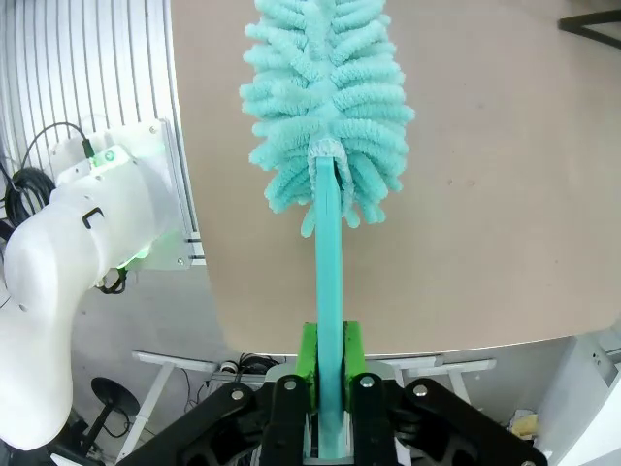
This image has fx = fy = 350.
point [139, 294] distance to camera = 62.9 inches
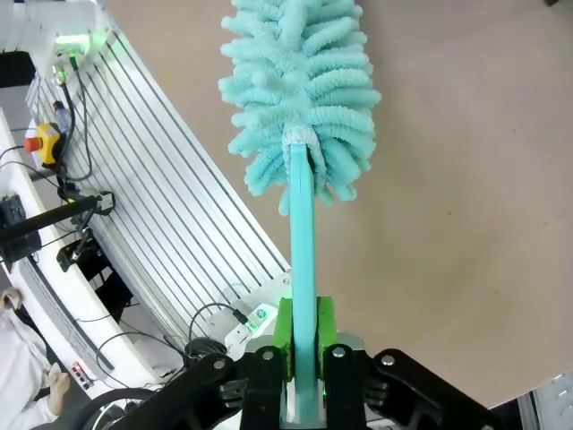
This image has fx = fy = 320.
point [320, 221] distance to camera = 13.2 inches
